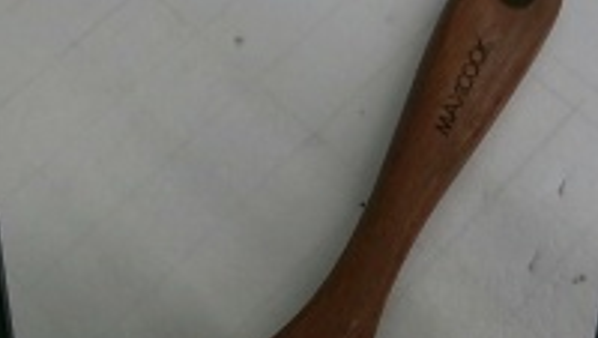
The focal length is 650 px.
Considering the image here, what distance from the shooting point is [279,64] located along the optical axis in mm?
157

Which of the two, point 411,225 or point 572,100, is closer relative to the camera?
point 411,225

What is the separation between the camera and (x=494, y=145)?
0.507ft

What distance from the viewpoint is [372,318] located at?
0.412 ft

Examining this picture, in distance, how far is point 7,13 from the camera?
15.6 cm

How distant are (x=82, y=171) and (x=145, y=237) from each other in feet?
0.070

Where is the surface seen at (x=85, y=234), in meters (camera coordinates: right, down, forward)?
(-0.047, 0.014, 0.138)

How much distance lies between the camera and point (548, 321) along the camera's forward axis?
0.461ft

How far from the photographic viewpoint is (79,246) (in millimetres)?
137

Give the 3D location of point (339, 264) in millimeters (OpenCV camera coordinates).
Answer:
(8, 19, 129)

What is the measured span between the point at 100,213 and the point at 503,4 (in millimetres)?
101

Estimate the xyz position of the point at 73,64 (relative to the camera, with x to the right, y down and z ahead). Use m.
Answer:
(-0.054, -0.025, 0.152)

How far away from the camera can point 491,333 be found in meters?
0.139

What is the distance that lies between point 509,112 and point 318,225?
0.174ft

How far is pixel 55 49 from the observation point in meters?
0.153

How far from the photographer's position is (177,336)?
132mm

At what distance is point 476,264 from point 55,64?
0.107 metres

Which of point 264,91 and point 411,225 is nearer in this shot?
point 411,225

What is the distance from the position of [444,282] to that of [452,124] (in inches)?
1.33

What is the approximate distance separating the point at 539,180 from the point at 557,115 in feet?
0.057

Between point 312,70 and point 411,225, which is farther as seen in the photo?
point 312,70
